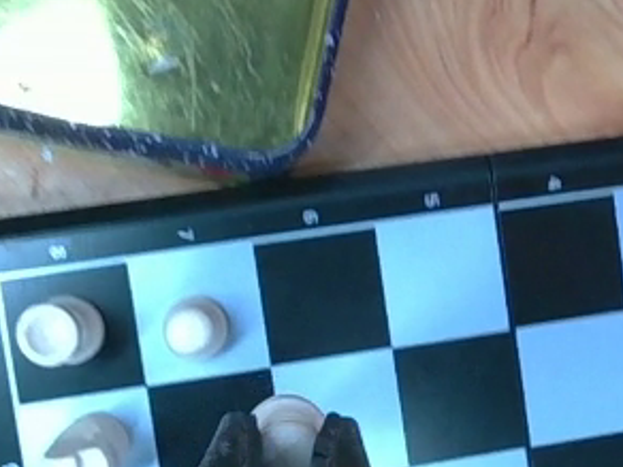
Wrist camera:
How far is the point at (x=442, y=210) from me, looking through this camera? Measure in cm. Number only.
24.0
Can you tell how far the point at (x=43, y=314) is from the camera? Measure in cm. Number only.
19.9
What is the Euclidean distance between the point at (x=169, y=246) and the point at (x=442, y=210)? Measure in cm. Number only.
7.1
If I'm looking through this camera, how far away is the point at (x=478, y=269)? Measure in cm. Number only.
24.0
Quick one: depth of the point at (x=169, y=246)? Measure in cm. Number only.
23.3
Length of the straight line joining the point at (x=481, y=455) and the point at (x=43, y=314)? Measure in cm. Number only.
11.7
